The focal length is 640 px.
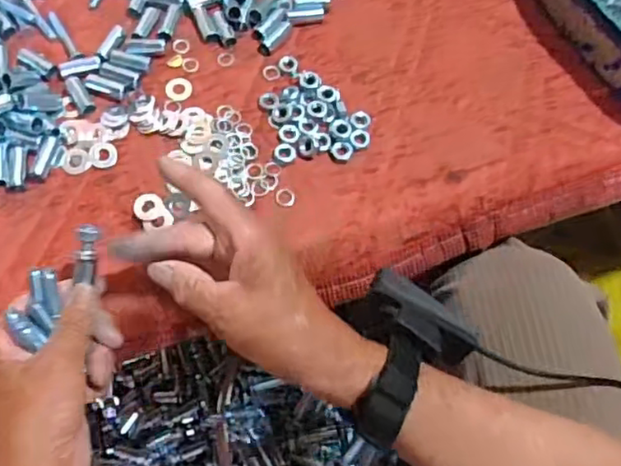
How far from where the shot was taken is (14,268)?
0.437 metres

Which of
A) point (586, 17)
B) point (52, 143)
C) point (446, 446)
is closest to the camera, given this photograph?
point (446, 446)

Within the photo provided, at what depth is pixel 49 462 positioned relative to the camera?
341mm

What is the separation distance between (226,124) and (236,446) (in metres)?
0.300

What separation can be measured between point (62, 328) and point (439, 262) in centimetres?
28.4

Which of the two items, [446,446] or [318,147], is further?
[318,147]

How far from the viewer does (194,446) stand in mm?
838

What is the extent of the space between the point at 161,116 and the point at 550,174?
0.311 metres

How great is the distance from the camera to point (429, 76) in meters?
0.537

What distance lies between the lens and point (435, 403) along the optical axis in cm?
38.2

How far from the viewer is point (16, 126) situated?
0.461 metres

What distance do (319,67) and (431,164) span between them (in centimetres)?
12.5

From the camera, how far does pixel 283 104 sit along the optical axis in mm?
510

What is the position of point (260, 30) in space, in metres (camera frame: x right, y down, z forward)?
(-0.044, -0.176, 0.532)

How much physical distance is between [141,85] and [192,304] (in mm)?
220

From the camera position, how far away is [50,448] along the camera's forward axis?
34.2cm

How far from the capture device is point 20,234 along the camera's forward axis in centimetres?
44.6

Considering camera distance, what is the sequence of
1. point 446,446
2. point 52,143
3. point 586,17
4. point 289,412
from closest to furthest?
point 446,446, point 52,143, point 586,17, point 289,412

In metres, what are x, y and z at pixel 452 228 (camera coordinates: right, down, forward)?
(0.107, -0.006, 0.503)

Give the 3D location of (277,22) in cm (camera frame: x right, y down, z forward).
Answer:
(-2.9, -18.4, 53.5)

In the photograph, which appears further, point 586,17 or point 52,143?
point 586,17

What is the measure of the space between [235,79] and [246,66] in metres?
0.016
